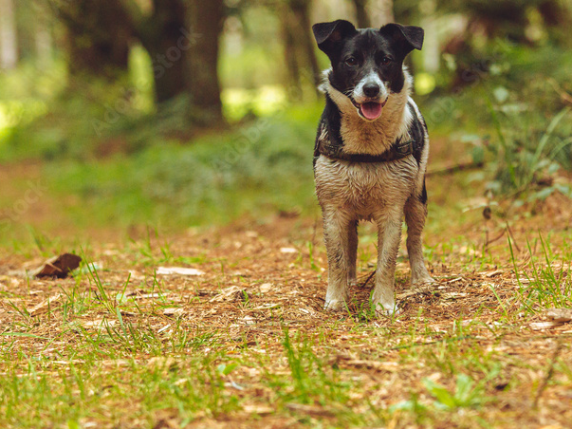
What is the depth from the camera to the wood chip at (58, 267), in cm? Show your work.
Opposite edges: (33, 277), (79, 256)
True size across the view ≈ 36.7 cm
Size in the image = √((79 - 33)² + (277 - 256)²) = 51 px
Focal length ≈ 770 px
Distance = focal length · true size / size in the image = 770 · 36.7 / 51 = 554.1 cm
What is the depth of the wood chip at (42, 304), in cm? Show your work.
Opposite edges: (28, 313), (61, 294)
True size across the view ≈ 22.9 cm
Size in the image = √((61 - 28)² + (313 - 294)²) = 38 px
Distance = focal length · true size / size in the image = 770 · 22.9 / 38 = 464.0 cm
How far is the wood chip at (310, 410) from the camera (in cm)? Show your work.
Opposite edges: (286, 407), (335, 413)
True size across the view ≈ 19.1 cm
Size in the image = √((335 - 286)² + (413 - 407)²) = 49 px
Distance = focal length · true size / size in the image = 770 · 19.1 / 49 = 300.1 cm
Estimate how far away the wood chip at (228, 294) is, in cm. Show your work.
Opposite edges: (210, 300), (247, 296)
True size across the view ≈ 23.5 cm
Size in the image = √((247 - 210)² + (300 - 296)²) = 37 px
Distance = focal length · true size / size in the image = 770 · 23.5 / 37 = 489.1 cm
